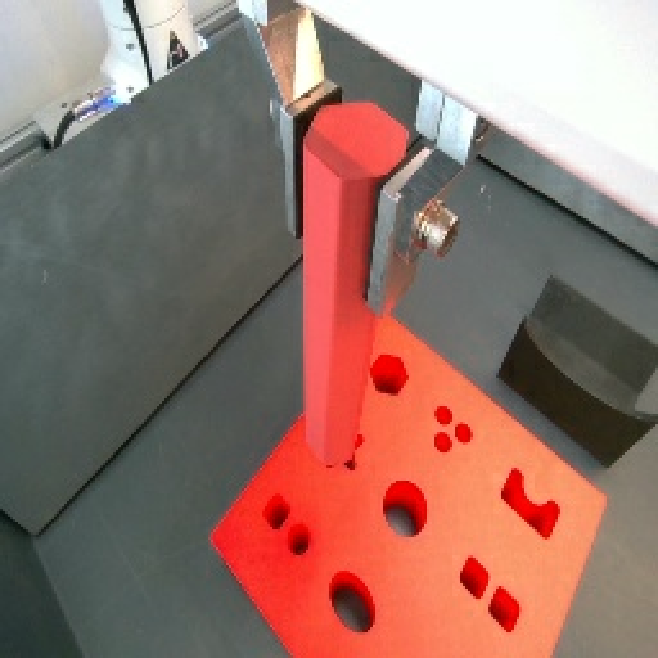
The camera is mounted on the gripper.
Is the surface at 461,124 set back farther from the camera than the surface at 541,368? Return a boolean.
false

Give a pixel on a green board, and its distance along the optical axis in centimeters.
I don't see a green board.

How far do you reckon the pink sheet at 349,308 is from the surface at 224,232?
I'd need a view that shows the pink sheet, and this one doesn't.

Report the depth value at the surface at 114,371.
39.8 cm

